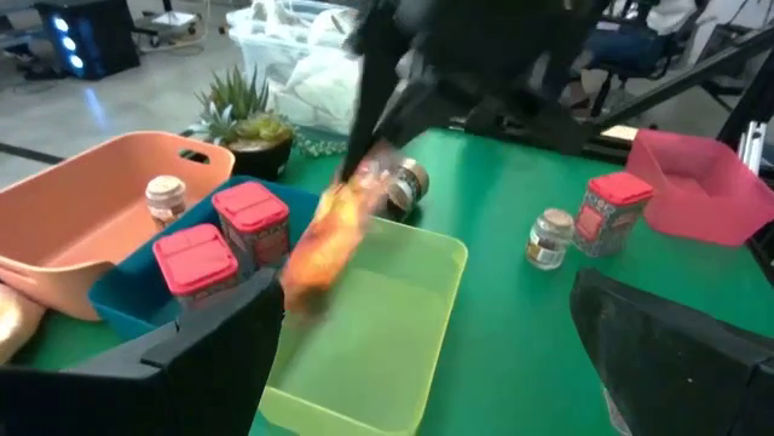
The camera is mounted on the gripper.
L/R of the brown spice packet at (333, 230) w.r.t. gripper: left
jaw tips to the brown spice packet at (333, 230) forward along the gripper's pointing direction: 3.8 in
